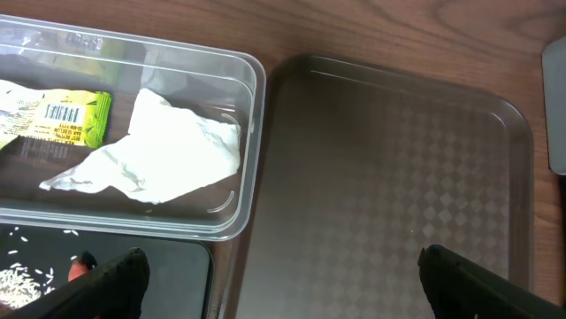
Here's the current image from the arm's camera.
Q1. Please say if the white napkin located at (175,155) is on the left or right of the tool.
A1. left

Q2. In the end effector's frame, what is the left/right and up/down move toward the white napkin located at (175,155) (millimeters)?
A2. left by 102; down by 41

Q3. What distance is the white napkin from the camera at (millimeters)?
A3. 267

